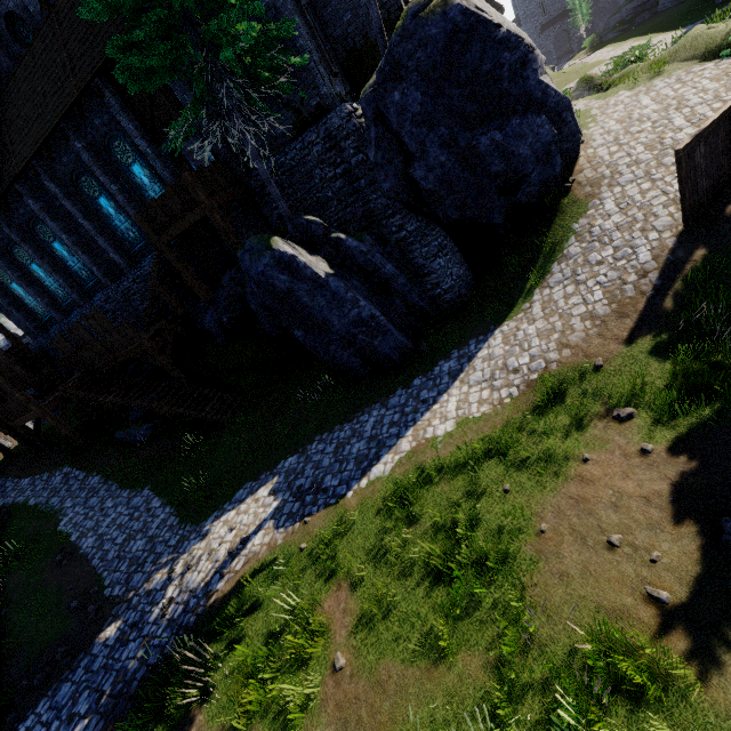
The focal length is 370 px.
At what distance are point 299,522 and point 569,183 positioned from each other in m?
14.1

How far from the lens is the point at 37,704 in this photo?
31.8 ft

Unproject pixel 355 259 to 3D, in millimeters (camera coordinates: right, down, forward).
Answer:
(-355, -3866, 13375)

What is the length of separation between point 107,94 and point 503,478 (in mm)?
19647

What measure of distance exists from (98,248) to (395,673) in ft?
76.0

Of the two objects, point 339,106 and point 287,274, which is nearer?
point 287,274

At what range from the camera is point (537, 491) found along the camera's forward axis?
718 cm

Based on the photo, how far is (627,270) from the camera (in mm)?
9578

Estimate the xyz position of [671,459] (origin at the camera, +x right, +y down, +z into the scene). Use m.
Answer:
(5.35, 1.65, 6.39)

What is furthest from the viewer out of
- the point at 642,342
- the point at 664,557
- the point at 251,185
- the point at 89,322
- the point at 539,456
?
the point at 89,322

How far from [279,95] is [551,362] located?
1335 centimetres

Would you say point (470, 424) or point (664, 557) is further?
point (470, 424)

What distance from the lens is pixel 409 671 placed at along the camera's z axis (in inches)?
235

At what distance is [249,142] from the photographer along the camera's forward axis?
1195 cm

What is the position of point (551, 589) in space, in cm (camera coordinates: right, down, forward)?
(296, 358, 582)

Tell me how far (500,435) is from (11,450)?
27859 millimetres

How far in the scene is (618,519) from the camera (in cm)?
611

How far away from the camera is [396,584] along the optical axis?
7.20m

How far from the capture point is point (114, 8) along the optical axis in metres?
9.83

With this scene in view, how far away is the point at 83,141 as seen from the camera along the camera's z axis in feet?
53.0

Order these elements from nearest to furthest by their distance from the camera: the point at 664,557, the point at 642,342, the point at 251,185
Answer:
the point at 664,557, the point at 642,342, the point at 251,185

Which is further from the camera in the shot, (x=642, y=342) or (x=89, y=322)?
(x=89, y=322)

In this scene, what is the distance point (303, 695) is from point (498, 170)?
46.8 ft
